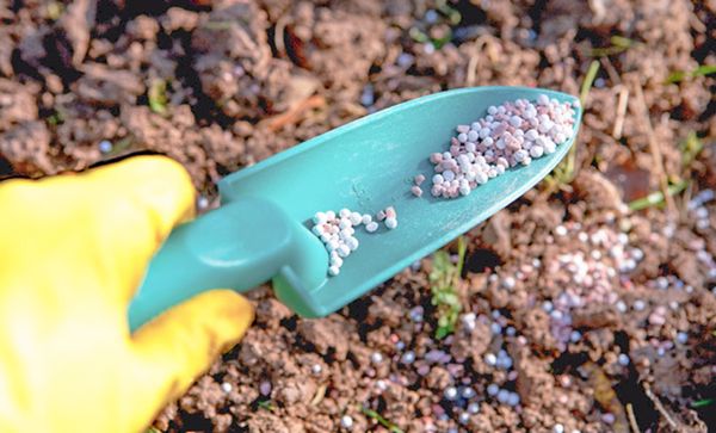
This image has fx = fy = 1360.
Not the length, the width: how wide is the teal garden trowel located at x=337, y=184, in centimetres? 7.4
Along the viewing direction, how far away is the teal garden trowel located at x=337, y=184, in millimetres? 649
